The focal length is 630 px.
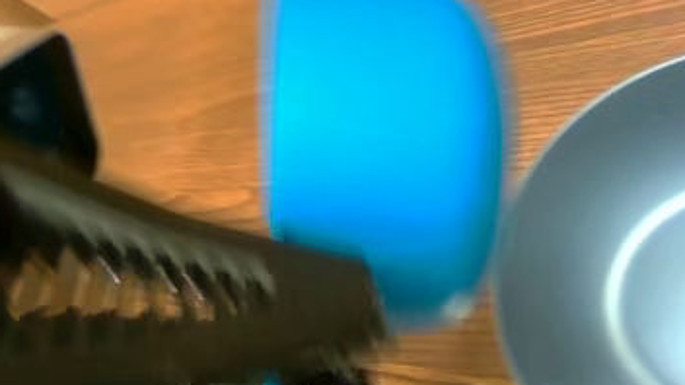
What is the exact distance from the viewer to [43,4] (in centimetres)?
74.9

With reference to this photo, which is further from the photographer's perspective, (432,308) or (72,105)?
(72,105)

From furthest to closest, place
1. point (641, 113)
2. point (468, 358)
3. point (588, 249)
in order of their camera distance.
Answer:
point (468, 358) → point (588, 249) → point (641, 113)

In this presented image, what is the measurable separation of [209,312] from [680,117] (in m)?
0.24

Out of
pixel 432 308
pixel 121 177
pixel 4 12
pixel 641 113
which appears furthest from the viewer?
pixel 4 12

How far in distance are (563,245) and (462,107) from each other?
186mm

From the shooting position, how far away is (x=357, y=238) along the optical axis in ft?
0.37

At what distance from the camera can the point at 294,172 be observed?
0.11 meters

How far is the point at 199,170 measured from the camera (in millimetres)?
537

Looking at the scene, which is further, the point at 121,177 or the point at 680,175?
the point at 121,177

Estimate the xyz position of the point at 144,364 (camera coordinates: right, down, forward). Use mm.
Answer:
(-25, 22, 77)

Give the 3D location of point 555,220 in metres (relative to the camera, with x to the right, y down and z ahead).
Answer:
(0.091, 0.012, 0.278)

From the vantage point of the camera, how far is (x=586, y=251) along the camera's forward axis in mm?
288

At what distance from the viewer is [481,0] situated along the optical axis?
0.44m

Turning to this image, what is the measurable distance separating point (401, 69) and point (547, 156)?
16.7 centimetres

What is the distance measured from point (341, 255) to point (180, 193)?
1.508ft

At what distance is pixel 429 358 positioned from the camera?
368 millimetres

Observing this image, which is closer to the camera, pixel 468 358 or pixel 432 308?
pixel 432 308

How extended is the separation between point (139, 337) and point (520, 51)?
0.37 metres

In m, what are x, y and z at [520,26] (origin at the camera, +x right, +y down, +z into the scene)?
(0.112, -0.105, 0.413)

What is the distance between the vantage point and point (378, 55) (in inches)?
4.59

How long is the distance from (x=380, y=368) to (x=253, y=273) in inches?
11.87

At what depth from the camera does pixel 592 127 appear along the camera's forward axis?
26.7 cm
